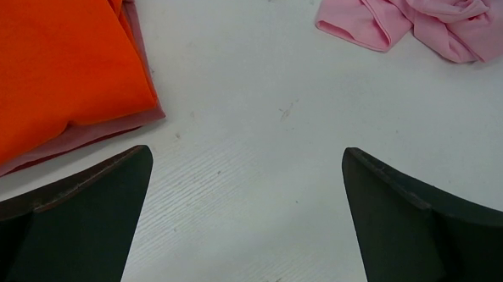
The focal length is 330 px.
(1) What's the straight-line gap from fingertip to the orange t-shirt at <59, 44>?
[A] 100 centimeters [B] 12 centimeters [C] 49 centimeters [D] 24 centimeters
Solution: D
